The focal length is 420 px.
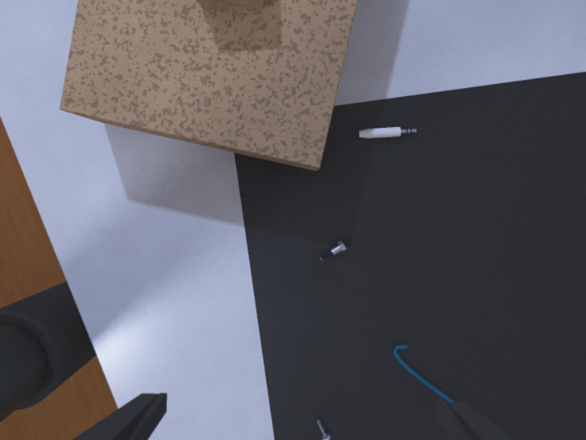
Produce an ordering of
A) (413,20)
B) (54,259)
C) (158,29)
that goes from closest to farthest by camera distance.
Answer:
(158,29), (413,20), (54,259)

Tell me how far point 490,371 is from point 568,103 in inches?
9.50

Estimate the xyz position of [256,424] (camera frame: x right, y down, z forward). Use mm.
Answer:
(-33, 188, 385)

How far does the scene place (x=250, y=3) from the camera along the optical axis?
0.280 m

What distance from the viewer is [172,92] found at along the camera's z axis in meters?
0.295

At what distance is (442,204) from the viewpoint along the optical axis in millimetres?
364

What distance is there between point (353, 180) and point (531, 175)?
15.2cm

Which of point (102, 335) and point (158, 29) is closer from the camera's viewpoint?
point (158, 29)

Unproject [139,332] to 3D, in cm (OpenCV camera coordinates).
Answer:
(-13.9, 10.2, 38.0)

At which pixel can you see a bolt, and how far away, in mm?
(334, 251), 361 mm

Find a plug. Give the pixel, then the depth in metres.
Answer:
[384, 132], 0.352 metres

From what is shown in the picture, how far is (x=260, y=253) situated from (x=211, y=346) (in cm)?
9.7

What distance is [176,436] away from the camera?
38.7cm

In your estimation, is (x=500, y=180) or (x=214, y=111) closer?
(x=214, y=111)

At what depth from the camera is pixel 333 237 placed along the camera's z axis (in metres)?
0.368

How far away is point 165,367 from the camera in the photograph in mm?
382

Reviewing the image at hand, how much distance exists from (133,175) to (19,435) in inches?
19.28

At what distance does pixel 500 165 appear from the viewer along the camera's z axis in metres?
0.360

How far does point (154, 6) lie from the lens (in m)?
0.290
